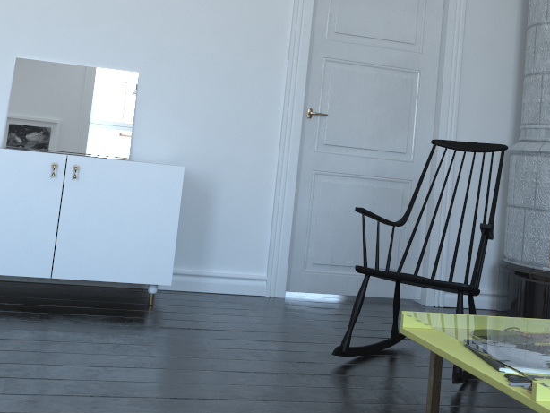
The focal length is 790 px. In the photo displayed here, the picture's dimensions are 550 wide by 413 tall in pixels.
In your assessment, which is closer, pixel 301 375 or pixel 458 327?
pixel 301 375

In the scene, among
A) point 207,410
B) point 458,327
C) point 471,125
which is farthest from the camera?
point 458,327

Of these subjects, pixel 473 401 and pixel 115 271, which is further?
pixel 115 271

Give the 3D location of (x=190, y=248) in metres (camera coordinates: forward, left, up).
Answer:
(4.76, 0.50, -0.24)

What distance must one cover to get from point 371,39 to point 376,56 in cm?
12

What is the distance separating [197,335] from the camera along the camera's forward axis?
3695mm

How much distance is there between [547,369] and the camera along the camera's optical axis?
26.4 feet

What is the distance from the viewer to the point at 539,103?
4.81 meters

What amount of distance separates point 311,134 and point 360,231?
2.26 feet

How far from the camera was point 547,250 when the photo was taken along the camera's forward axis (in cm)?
473

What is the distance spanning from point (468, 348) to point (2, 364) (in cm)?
164

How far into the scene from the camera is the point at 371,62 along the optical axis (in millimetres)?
5019

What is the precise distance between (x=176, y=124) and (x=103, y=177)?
0.77 meters

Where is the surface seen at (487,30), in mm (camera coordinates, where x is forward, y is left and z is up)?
(5160, -1423, 1161)

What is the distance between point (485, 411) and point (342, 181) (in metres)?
2.25

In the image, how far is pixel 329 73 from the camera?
4961 mm

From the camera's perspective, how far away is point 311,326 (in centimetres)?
415

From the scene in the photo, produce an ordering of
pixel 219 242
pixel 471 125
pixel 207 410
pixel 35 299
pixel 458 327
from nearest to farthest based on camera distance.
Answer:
pixel 207 410 → pixel 35 299 → pixel 219 242 → pixel 471 125 → pixel 458 327

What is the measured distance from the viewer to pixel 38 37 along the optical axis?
443cm

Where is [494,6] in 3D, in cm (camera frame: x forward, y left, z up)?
(516, -148, 133)

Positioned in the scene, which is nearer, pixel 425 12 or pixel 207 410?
pixel 207 410

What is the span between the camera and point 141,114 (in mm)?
4622

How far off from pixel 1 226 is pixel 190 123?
1.27 m
